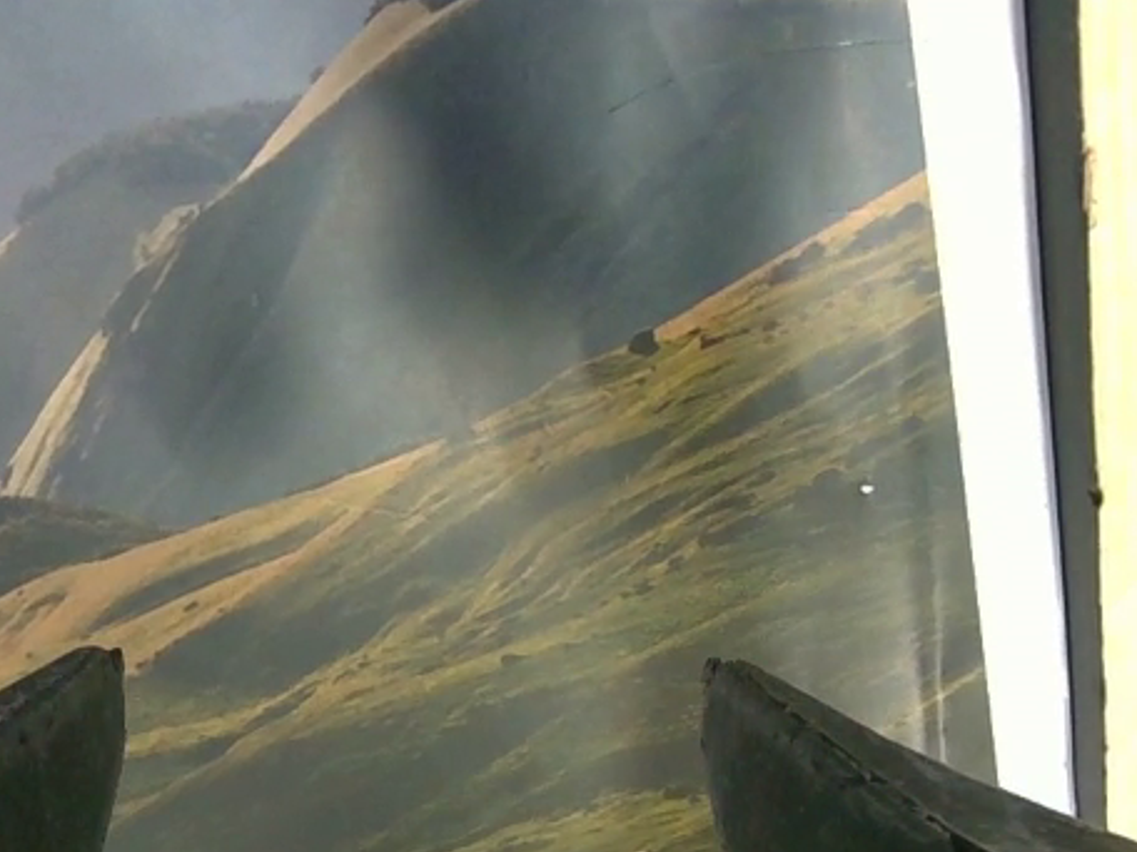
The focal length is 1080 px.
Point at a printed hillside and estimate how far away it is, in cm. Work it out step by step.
Pixel: (587, 130)
Edges: (345, 50), (527, 390)
Span in pixels = sqrt((527 - 345)**2 + (390 - 50)**2) = 386 px
Physical span ~ 5.3 cm
Depth = focal length * physical span / span in pixels = 1080 * 5.3 / 386 = 14.8 cm
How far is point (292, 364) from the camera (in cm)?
16.1
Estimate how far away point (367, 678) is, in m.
0.198
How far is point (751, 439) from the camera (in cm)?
16.1
